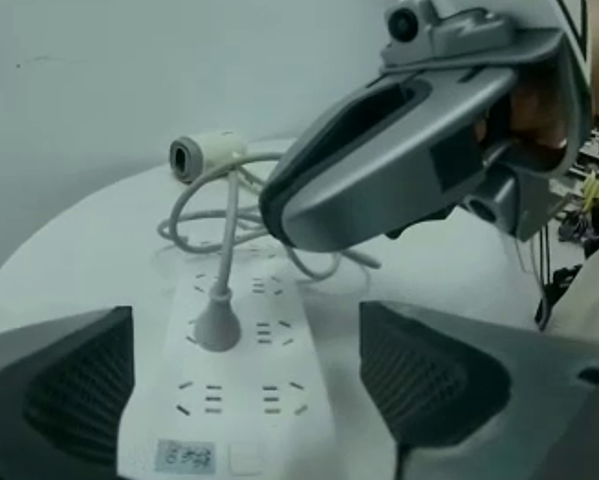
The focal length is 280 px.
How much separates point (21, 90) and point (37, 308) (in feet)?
0.93

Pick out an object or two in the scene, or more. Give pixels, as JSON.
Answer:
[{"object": "strip", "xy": [237, 436]}]

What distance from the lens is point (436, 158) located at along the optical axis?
0.10 m

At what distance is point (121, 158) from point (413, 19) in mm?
436

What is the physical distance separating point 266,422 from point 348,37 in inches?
43.11

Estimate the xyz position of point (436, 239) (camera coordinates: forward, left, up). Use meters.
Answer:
(0.363, -0.183, -0.003)

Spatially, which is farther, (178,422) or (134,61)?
(134,61)

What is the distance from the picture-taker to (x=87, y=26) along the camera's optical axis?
23.1cm

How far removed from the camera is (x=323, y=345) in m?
0.20

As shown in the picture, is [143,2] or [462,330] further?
[143,2]

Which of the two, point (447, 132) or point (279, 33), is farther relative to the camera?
point (279, 33)

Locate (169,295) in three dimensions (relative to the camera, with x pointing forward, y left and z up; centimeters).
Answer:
(21.3, 10.4, -4.9)

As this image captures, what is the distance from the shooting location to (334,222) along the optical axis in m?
0.11

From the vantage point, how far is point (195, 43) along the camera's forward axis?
0.39 metres

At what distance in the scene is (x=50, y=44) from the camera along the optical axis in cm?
20.6

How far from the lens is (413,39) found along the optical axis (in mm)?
124

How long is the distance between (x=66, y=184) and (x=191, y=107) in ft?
0.86

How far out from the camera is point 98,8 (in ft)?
0.75
